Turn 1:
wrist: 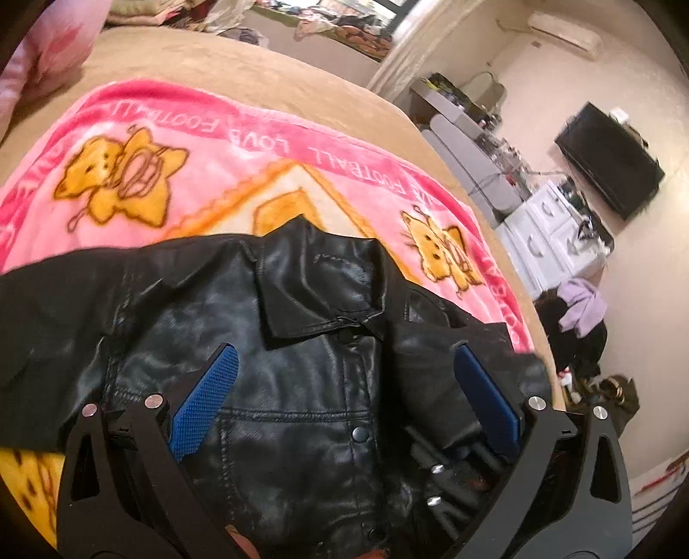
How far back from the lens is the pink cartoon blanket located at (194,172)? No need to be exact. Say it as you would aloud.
thirty centimetres
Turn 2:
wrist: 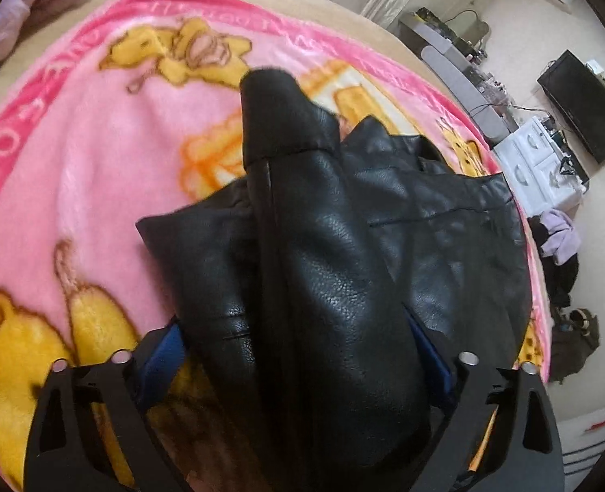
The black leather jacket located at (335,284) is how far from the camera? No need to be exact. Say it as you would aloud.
eight centimetres
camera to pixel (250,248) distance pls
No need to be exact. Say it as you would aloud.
ten centimetres
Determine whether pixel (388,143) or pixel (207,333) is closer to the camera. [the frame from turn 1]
pixel (207,333)
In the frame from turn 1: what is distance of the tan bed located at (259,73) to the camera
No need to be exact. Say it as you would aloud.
sixty-nine centimetres
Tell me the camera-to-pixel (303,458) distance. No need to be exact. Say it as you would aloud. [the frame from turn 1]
eighteen centimetres
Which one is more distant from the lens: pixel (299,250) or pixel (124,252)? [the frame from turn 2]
pixel (124,252)
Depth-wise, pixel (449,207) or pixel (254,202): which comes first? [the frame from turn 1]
pixel (254,202)
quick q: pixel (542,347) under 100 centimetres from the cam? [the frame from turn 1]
yes
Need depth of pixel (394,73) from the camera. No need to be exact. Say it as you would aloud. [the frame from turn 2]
forty-seven centimetres
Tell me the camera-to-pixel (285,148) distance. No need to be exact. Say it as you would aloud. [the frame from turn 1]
forty-five centimetres
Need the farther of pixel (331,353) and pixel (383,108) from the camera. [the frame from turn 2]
pixel (383,108)
